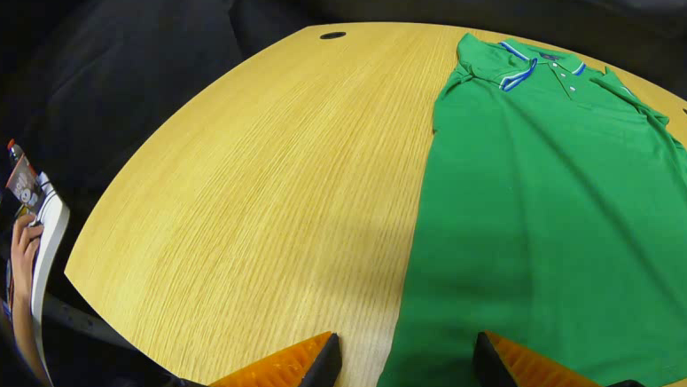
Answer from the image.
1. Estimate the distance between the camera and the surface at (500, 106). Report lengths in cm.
24.0 centimetres
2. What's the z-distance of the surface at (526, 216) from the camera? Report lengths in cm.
15.6 centimetres
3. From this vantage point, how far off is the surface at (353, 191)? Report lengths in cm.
20.1 centimetres
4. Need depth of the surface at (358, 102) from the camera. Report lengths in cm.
28.2 centimetres
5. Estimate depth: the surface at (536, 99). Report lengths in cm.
24.5 centimetres
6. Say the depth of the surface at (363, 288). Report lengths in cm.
15.2 centimetres
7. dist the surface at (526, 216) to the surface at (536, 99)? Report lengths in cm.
18.7 centimetres
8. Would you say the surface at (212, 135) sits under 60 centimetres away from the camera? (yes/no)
yes
